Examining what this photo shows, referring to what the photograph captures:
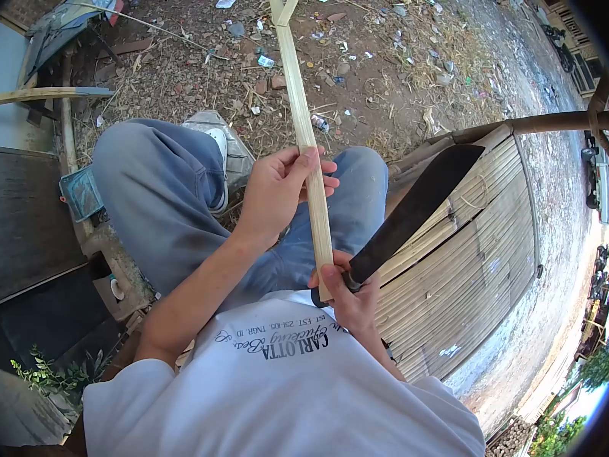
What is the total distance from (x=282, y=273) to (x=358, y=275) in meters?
0.164

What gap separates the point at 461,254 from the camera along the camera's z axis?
23.86 inches

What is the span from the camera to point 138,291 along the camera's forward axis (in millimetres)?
961

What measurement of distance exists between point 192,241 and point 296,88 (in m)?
0.237

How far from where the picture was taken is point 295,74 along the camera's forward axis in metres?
0.253

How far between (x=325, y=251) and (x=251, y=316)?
152mm

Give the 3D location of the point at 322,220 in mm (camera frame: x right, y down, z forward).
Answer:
(21, -9, 267)

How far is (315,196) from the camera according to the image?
0.264 m

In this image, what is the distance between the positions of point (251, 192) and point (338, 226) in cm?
23.0

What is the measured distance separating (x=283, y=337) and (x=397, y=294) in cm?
38.7

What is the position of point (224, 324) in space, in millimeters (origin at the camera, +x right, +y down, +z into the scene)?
(-107, 131, 286)

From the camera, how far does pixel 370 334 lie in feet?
0.955

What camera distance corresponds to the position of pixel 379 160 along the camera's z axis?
49.7 cm

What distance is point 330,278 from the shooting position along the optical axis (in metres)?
0.261

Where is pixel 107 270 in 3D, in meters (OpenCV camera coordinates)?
(-1.109, 0.248, 0.965)

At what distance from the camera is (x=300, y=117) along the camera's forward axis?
0.837 ft

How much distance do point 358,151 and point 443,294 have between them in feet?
1.643

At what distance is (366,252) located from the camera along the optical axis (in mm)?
245
